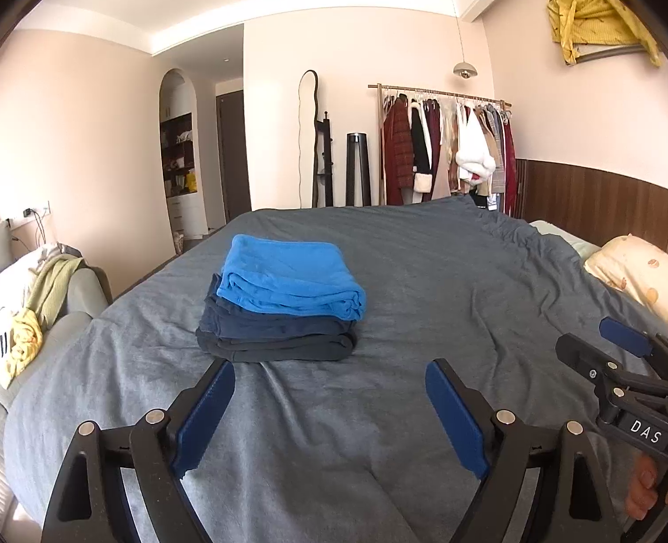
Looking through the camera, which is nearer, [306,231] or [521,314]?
[521,314]

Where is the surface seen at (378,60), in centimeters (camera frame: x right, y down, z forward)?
(33.4, -157.5, 155.9)

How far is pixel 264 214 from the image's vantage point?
1.529 metres

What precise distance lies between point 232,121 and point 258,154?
1.598m

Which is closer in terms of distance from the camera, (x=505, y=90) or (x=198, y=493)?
(x=198, y=493)

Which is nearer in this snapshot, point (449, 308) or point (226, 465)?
point (226, 465)

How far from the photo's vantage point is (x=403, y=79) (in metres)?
1.605

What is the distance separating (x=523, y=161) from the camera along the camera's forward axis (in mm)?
1426

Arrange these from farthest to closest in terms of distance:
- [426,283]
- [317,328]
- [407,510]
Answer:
[426,283], [317,328], [407,510]

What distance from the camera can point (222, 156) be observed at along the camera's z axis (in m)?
3.164

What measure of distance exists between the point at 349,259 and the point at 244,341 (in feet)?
1.403

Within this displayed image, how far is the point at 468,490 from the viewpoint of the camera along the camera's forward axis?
0.158 meters

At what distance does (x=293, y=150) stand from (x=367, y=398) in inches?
77.89

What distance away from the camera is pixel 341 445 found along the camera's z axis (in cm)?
23.3

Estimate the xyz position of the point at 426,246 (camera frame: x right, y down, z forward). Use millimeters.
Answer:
(312, -86, 879)

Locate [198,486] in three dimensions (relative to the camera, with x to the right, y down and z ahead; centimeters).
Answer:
(-12.6, 19.9, 17.0)

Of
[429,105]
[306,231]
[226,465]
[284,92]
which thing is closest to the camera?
[226,465]

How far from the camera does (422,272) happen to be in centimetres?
67.8

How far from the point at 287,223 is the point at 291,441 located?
43.04 inches

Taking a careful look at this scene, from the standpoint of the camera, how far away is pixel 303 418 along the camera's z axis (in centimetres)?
27.1

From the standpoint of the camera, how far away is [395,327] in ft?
1.470

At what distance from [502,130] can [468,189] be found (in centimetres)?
51.4

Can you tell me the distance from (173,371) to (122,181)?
6.523 feet
